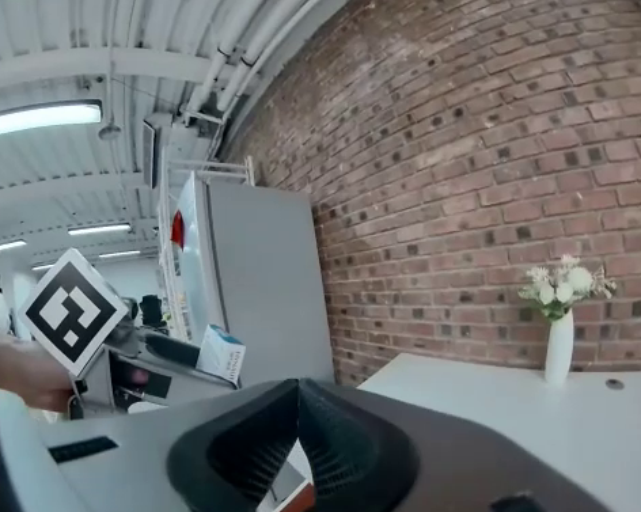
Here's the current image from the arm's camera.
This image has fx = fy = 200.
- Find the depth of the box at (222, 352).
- I'd say 17.3 centimetres.
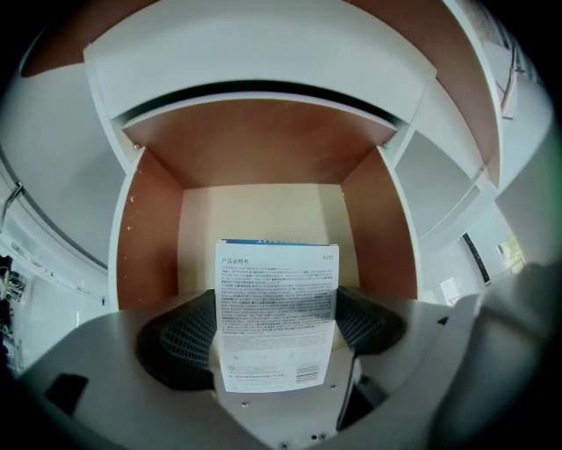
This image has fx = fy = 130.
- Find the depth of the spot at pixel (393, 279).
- I'd say 12.1 centimetres.
